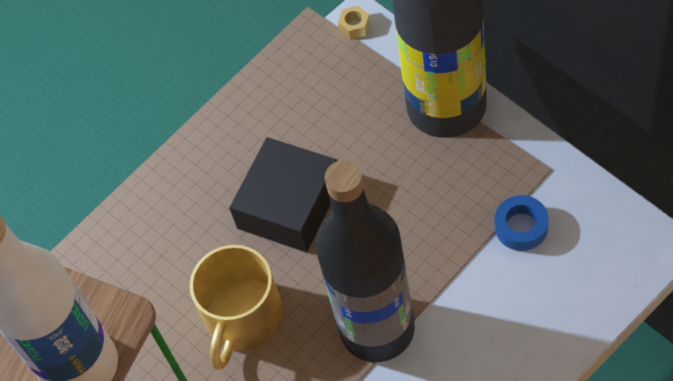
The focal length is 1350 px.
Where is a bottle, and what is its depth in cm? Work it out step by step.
Location: (363, 270)
Edges: (321, 269), (402, 252)
Span in the image = √((402 − 321)² + (269 − 252)²) = 83 px
Actual span ≈ 7.3 cm
Depth = focal length × actual span / span in the image = 1350 × 7.3 / 83 = 118.7 cm
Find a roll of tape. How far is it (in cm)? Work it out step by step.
Location: (524, 208)
Edges: (521, 195), (521, 250)
Span in the image = 250 − 195 = 55 px
Actual span ≈ 5.8 cm
Depth = focal length × actual span / span in the image = 1350 × 5.8 / 55 = 142.4 cm
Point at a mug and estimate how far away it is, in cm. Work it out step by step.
Location: (232, 294)
Edges: (221, 247), (251, 349)
Span in the image = √((251 − 221)² + (349 − 247)²) = 106 px
Actual span ≈ 10.7 cm
Depth = focal length × actual span / span in the image = 1350 × 10.7 / 106 = 136.3 cm
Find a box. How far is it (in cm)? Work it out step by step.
Location: (283, 194)
Edges: (268, 239), (299, 148)
Span in the image = √((299 − 268)² + (239 − 148)²) = 96 px
Actual span ≈ 10.1 cm
Depth = focal length × actual span / span in the image = 1350 × 10.1 / 96 = 142.0 cm
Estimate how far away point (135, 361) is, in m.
1.366
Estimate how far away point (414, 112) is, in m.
1.438
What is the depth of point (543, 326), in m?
1.334
